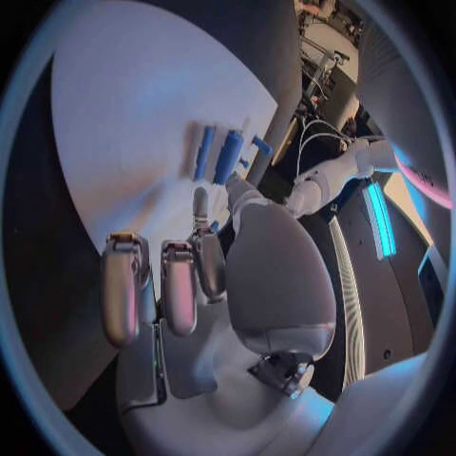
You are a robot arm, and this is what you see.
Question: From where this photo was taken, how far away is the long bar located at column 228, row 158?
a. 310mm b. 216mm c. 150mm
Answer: c

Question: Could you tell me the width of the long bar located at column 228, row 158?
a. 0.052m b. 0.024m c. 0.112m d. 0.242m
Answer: b

